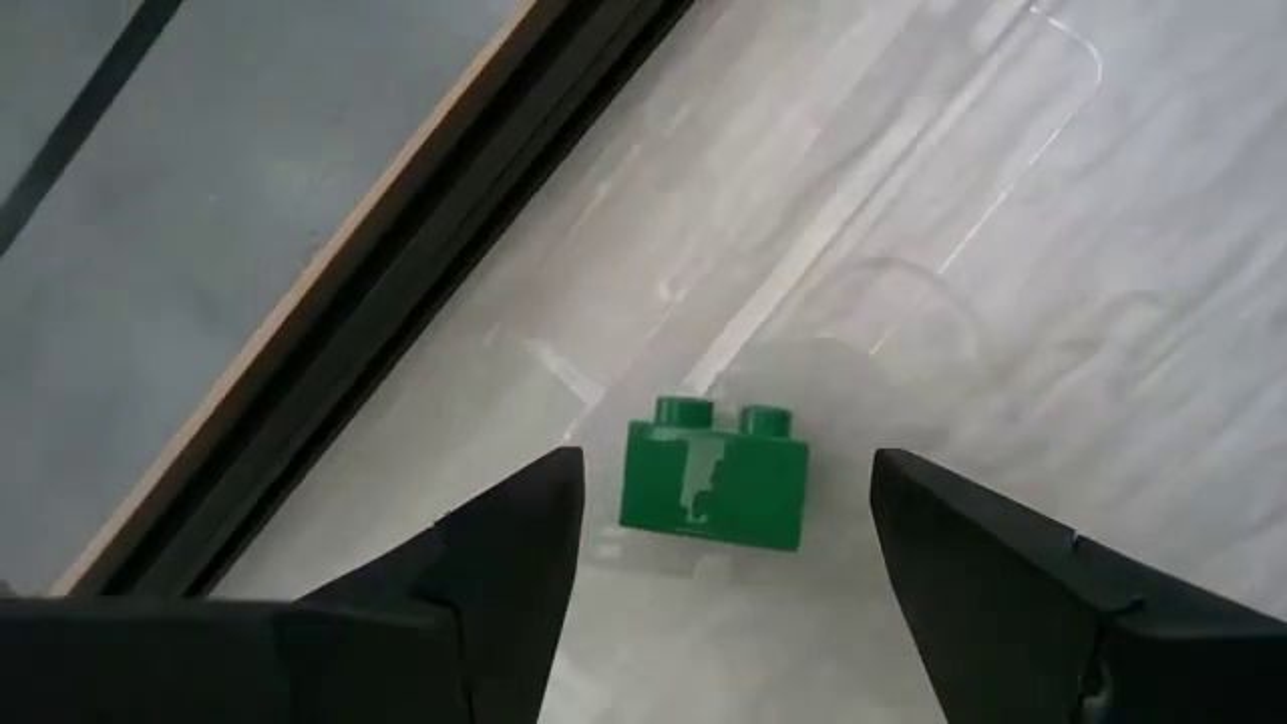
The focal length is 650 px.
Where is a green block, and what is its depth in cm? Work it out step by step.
Position in the image: (712, 479)
Opposite edges: (627, 461), (805, 481)
Span in pixels = √((805 − 627)² + (481 − 461)²) = 179 px
Physical span ≈ 3.3 cm
Distance from the camera = focal length × physical span / span in pixels = 650 × 3.3 / 179 = 12.0 cm
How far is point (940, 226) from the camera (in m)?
0.146
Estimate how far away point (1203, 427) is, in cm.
13.3
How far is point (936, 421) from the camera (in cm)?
14.4
